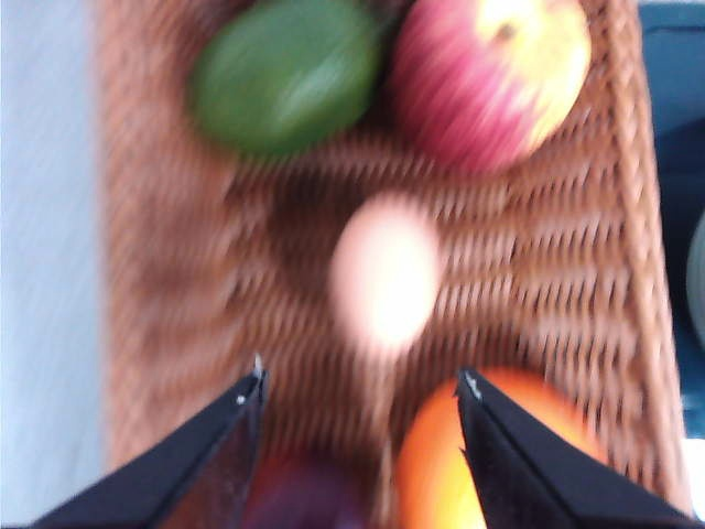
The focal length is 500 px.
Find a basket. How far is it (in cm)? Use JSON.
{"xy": [221, 239], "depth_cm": 21.0}
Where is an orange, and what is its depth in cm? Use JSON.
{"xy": [434, 479], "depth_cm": 17.4}
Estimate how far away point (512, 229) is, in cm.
23.7
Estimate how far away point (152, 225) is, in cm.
16.8
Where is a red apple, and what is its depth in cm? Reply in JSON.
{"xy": [488, 72], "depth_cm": 16.8}
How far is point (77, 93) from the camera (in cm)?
22.7
